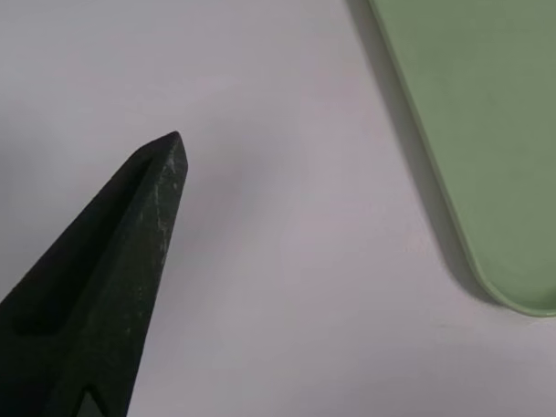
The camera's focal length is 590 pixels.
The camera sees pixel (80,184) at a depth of 9.5 in.
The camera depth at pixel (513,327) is 9.6 in.
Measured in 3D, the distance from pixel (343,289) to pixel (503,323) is 2.8 in.
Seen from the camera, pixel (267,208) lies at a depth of 9.5 in.
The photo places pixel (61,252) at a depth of 3.6 in.
